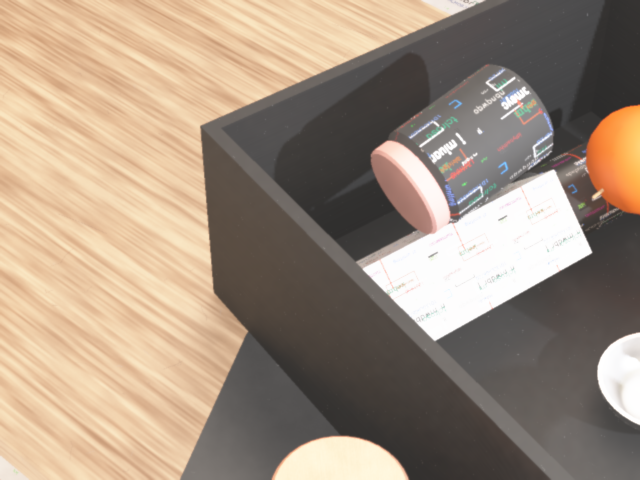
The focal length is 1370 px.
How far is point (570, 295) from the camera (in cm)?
106.4
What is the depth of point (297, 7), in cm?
133.7
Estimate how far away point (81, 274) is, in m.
1.08
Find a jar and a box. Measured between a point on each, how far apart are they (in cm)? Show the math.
Jar: at (463, 148), depth ≈ 93.4 cm
Box: at (481, 255), depth ≈ 98.6 cm
Difference in the image plane ≈ 7.6 cm
Depth difference = 98.6 - 93.4 = 5.2 cm
Straight-line distance = √(difference in the image plane² + depth difference²) = √(7.6² + 5.2²) = 9.2 cm
